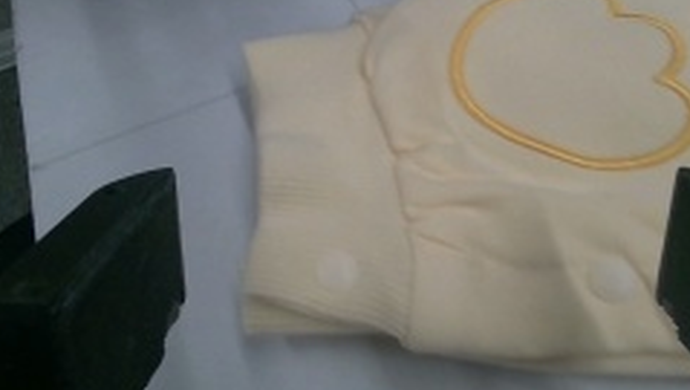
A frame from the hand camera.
[request] How distant is the cuff at (310, 197) from the heart at (575, 73)? No need to be exact.
[reply] 3 inches
[request] What depth would a depth sensor at the camera report for the heart at (575, 73)? No need to be exact.
[reply] 6 inches
[request] Distance from the point at (538, 114) to the point at (151, 336)? No need to be exact.
[reply] 4 inches
